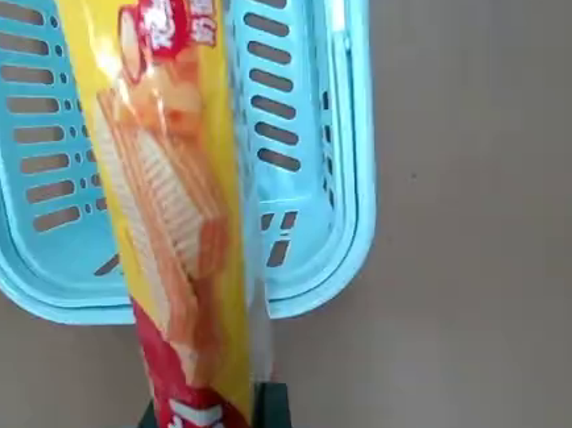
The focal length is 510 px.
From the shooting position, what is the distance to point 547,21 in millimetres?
406

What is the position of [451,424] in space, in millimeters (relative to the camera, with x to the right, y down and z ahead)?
(153, 196, 473)

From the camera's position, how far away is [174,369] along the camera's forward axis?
0.315ft

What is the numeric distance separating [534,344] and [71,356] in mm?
439

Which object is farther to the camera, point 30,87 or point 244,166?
point 30,87

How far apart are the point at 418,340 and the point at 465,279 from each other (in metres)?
0.069

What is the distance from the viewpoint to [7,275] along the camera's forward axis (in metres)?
0.293

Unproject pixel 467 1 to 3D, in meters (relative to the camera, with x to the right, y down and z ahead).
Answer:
(0.138, -0.162, 0.409)

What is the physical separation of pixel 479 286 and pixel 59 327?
0.401m

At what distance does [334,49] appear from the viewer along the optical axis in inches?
10.32

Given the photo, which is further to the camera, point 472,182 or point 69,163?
point 472,182

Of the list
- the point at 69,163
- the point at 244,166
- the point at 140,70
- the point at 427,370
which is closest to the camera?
the point at 140,70

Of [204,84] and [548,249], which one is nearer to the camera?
[204,84]

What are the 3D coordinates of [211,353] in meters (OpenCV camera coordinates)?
(-0.014, 0.027, 0.095)

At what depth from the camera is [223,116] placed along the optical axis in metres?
0.085

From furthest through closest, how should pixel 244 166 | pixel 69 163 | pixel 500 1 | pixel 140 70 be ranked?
1. pixel 500 1
2. pixel 69 163
3. pixel 244 166
4. pixel 140 70

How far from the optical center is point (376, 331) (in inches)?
18.27

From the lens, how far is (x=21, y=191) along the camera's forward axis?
0.313 m

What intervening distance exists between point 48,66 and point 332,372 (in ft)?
1.148

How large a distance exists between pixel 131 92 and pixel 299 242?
26.4 cm

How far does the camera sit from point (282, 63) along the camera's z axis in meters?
0.430

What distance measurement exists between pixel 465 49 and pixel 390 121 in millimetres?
78

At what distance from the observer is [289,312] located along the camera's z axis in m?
0.279
